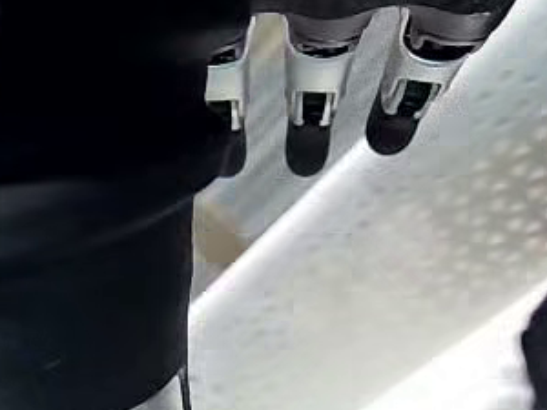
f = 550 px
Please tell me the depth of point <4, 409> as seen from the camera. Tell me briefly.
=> The z-distance from the camera to point <4, 409> is 6.1 cm.
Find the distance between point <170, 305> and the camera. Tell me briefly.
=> Seen from the camera, point <170, 305> lies at a depth of 6.7 cm.
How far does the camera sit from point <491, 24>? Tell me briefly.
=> Point <491, 24> sits 11.7 cm from the camera.
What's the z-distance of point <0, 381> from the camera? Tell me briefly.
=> Point <0, 381> lies at roughly 5.9 cm from the camera.
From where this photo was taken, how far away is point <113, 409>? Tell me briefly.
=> Looking through the camera, point <113, 409> is about 6.5 cm away.
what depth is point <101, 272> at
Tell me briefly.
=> The distance between the lens and point <101, 272> is 6.0 cm.
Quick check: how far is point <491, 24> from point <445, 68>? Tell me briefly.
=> Between point <491, 24> and point <445, 68>, the distance is 1.9 cm.
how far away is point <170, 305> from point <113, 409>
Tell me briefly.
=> The vector from point <113, 409> to point <170, 305> has a length of 1.5 cm.
